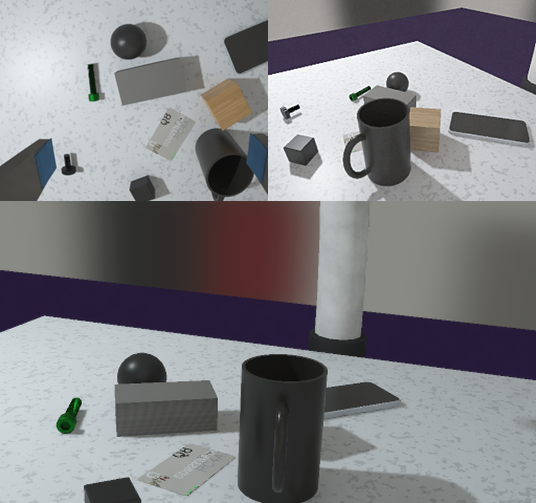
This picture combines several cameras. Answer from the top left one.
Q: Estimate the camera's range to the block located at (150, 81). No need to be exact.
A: About 15 inches
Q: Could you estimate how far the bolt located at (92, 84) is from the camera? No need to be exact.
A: About 17 inches
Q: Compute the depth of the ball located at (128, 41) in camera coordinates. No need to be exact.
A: About 14 inches
